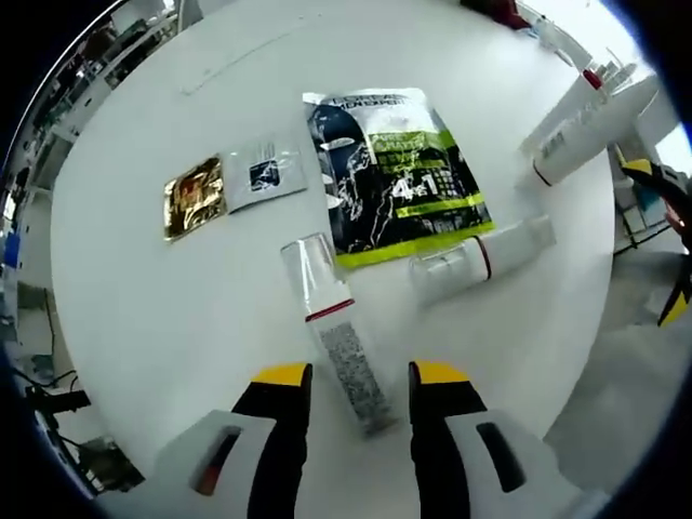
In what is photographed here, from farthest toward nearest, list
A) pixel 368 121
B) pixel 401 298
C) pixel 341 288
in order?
1. pixel 368 121
2. pixel 401 298
3. pixel 341 288

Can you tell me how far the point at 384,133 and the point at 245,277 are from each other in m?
0.149

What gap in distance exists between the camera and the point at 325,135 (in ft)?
0.518

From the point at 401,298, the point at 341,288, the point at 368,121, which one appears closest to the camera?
the point at 341,288

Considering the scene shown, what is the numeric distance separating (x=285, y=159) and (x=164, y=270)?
0.135m

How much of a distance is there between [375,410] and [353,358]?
36mm

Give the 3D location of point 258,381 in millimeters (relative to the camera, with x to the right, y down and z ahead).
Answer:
(-39, 52, 82)

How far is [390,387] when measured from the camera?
130mm

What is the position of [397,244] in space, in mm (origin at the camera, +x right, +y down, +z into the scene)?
(30, -9, 146)

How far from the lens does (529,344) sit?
13.5 centimetres

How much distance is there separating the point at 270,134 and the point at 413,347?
196 millimetres

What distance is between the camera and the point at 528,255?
125mm

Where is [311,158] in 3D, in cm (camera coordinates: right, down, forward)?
(-2.9, -7.6, 15.9)

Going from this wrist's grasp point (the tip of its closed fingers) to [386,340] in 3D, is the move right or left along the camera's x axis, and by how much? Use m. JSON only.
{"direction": "right", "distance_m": 0.025}

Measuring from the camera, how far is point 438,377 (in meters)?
0.080

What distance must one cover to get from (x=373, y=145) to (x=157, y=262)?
202 millimetres

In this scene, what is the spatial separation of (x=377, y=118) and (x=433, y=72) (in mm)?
127

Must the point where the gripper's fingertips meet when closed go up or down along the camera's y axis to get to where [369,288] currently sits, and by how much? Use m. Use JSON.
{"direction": "up", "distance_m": 0.033}

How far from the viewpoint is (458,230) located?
0.487ft

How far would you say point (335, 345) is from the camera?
0.109m

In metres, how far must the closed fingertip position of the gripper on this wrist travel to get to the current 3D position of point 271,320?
0.051

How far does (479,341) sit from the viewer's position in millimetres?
136

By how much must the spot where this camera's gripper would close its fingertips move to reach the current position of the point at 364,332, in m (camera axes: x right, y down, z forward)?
(0.011, -0.005, 0.013)

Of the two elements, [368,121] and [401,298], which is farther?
[368,121]

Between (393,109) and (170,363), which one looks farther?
(393,109)

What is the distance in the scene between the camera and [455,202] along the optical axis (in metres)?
0.152

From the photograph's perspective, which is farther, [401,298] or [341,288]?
[401,298]
